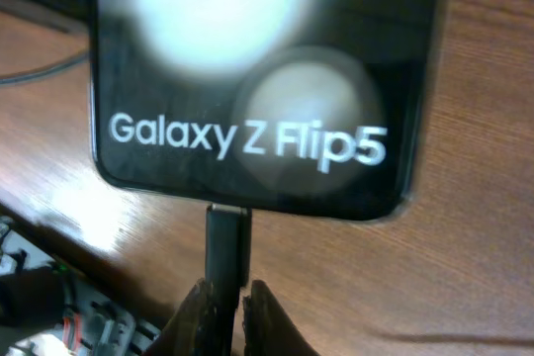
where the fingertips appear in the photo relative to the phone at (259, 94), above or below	Below.
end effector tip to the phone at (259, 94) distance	0.061 m.
